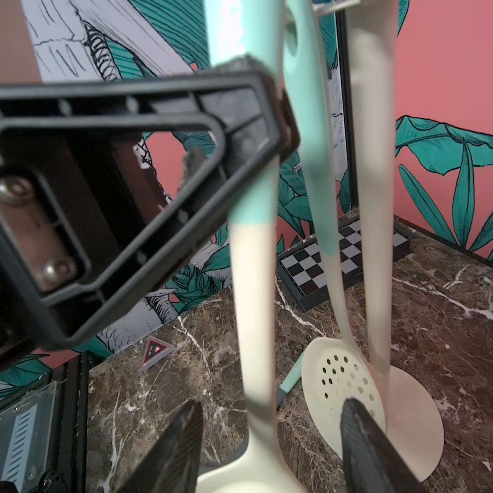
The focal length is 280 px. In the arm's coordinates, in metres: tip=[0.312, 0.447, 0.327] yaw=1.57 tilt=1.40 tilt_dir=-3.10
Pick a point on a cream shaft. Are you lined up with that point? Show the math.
Cream shaft: pixel (253, 299)
Going straight down, the gripper lands at: (279, 430)
Offset right in the picture ~ 0.003 m
Offset up in the picture ~ 0.014 m
Picture right, in the arm's axes = (cos(yaw), sin(yaw)) = (cos(1.57), sin(1.57)) = (0.001, 1.000)
Picture up, in the arm's axes = (-sin(yaw), cos(yaw)) = (-1.000, 0.001)
Move = offset right * picture right + offset up * picture up = 0.003 * (0.001, 1.000) + 0.014 * (-1.000, 0.001) = (-0.014, 0.003) m
Target = tip + move = (0.312, 0.447) + (-0.014, 0.003) = (0.298, 0.450) m
Distance to move = sqrt((-0.014)**2 + 0.003**2) = 0.014 m
Lined up (within 0.02 m)? 0.014 < 0.02, so yes
